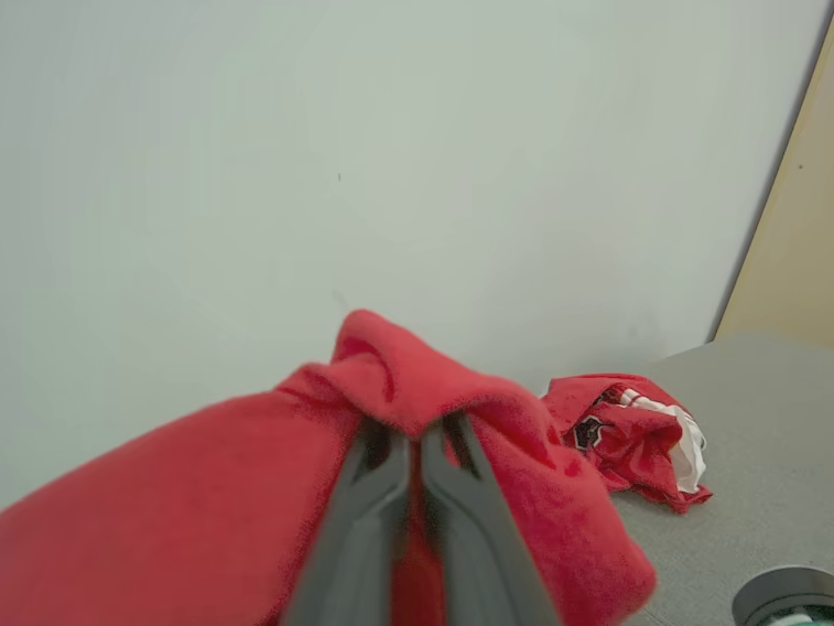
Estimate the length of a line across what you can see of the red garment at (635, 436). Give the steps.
Physical size ≈ 16.9 cm
Endpoints: (578, 376), (697, 503)
Size in pixels = √((697 − 578)² + (503 − 376)²) = 174 px
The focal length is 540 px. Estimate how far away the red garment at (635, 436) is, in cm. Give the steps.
Distance = focal length × physical size ÷ size in pixels = 540 × 16.9 ÷ 174 = 52.4 cm
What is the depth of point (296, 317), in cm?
69.9
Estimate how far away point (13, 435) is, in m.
0.537
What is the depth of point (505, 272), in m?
0.927
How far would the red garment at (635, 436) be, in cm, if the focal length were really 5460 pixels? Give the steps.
Distance = focal length × physical size ÷ size in pixels = 5460 × 16.9 ÷ 174 = 530.3 cm
